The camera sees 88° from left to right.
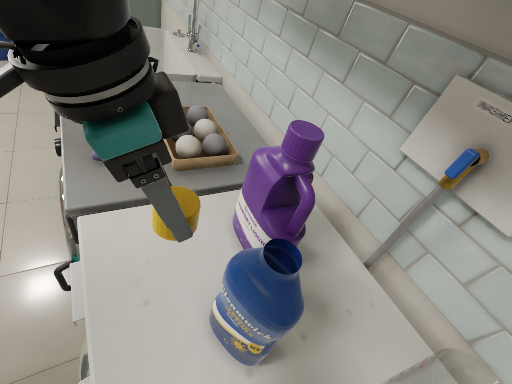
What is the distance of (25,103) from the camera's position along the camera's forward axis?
2016 millimetres

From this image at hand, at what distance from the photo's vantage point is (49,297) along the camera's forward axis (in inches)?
45.15

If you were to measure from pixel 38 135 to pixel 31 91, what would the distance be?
2.063 feet

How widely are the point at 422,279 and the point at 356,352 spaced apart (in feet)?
0.66

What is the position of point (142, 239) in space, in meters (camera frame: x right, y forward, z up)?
(-0.222, 0.515, -0.093)

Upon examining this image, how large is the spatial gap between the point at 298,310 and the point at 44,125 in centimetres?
232.8

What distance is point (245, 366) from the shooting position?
0.41 m

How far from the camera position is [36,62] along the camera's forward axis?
0.424 ft

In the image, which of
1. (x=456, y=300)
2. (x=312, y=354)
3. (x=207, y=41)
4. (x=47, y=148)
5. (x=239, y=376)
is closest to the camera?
(x=239, y=376)

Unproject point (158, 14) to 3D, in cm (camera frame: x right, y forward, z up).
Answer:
(-68.2, 184.1, 124.1)

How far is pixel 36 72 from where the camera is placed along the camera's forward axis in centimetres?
12.5

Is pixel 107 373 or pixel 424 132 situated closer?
pixel 107 373

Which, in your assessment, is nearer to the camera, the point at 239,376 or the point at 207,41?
the point at 239,376

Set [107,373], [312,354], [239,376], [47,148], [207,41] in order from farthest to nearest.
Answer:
[47,148] → [207,41] → [312,354] → [239,376] → [107,373]

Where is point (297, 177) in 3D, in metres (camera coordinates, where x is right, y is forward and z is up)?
(0.066, 0.419, 0.023)

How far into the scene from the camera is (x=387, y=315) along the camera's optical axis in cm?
53.6

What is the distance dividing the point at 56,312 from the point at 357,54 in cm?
144.5

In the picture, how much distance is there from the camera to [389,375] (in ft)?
1.49

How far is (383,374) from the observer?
1.482 ft

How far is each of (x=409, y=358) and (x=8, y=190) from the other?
1.95 metres

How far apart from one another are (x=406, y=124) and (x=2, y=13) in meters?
0.57

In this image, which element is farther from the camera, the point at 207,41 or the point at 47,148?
the point at 47,148

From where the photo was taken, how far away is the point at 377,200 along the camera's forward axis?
59.4 cm
